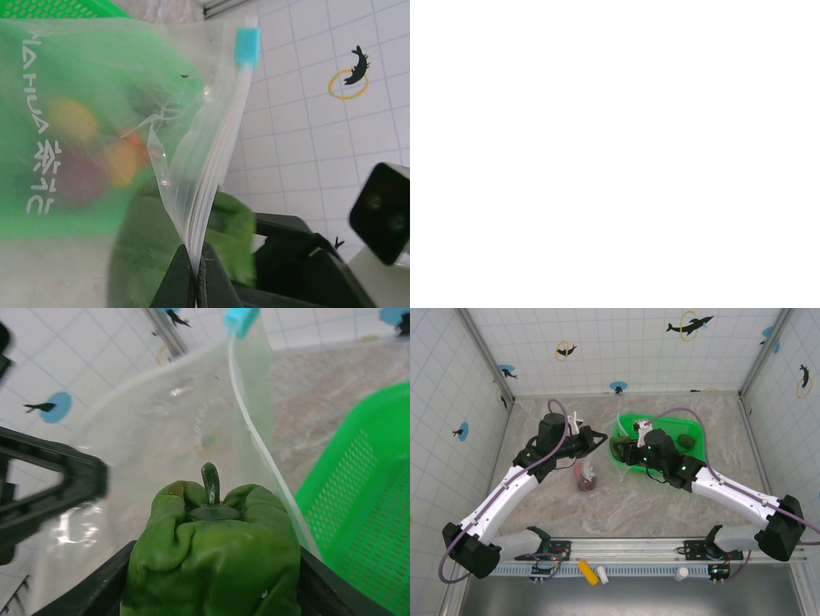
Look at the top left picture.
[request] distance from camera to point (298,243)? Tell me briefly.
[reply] Estimated at 0.192 meters.
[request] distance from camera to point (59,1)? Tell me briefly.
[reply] Estimated at 0.330 meters.
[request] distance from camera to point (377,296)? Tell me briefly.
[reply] Estimated at 0.159 meters.
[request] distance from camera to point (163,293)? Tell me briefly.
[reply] Estimated at 0.065 meters.
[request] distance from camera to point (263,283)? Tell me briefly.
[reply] Estimated at 0.198 meters.
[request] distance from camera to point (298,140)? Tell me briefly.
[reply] Estimated at 0.749 meters.
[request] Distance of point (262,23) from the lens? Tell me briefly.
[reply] 0.800 meters or so.
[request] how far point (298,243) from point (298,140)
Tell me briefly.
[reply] Estimated: 0.587 meters.
